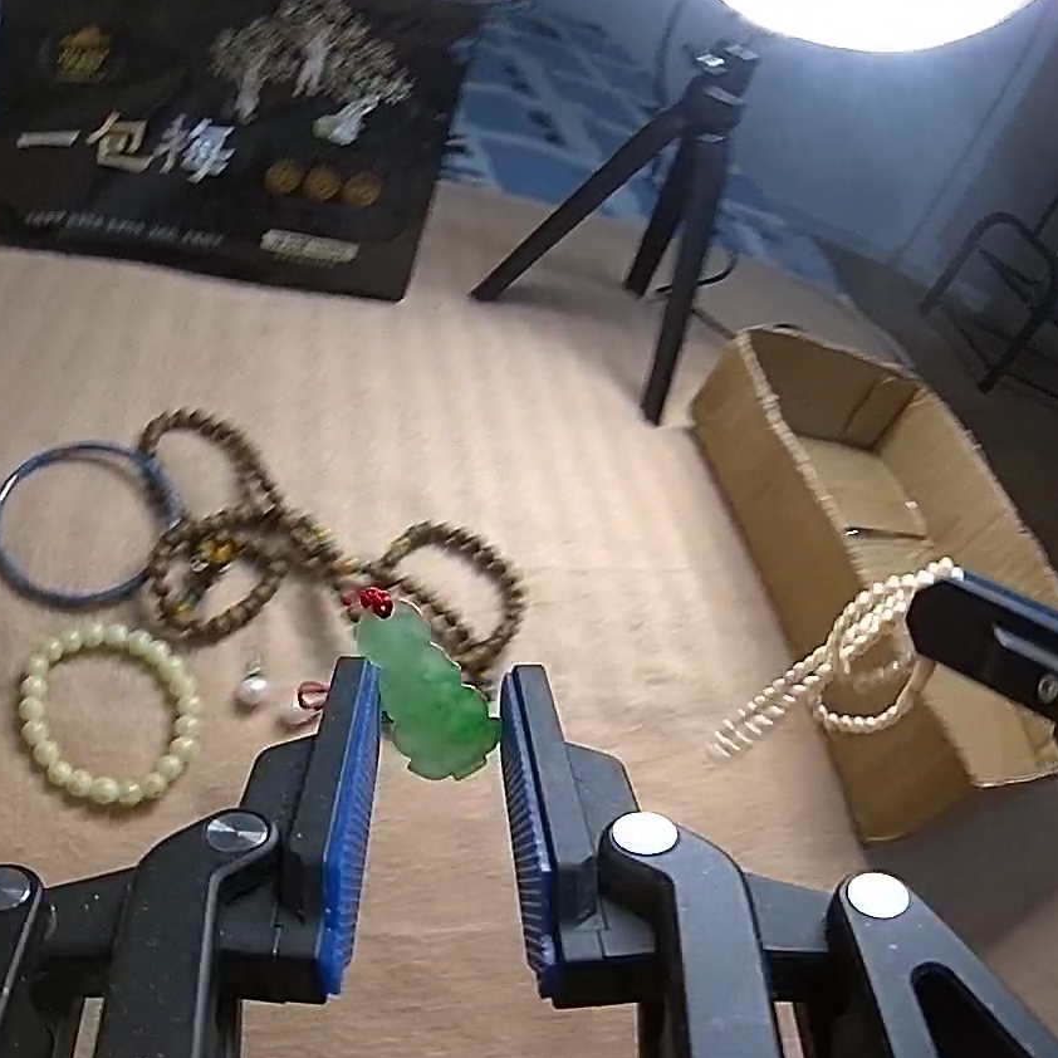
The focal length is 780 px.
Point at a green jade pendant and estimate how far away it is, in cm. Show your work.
Pixel: (441, 725)
Opposite edges: (380, 613), (470, 774)
Size in the image = √((470 − 380)² + (774 − 613)²) = 184 px
Physical size ≈ 2.9 cm
Distance from the camera = focal length × physical size / size in the image = 780 × 2.9 / 184 = 12.3 cm
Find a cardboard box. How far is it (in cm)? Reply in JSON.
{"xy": [853, 481], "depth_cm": 41.5}
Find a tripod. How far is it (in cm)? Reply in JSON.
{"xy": [706, 112], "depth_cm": 34.3}
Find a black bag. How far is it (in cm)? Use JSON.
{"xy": [190, 112], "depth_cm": 33.4}
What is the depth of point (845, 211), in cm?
180.5
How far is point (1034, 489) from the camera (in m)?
1.306
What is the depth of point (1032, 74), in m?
1.417
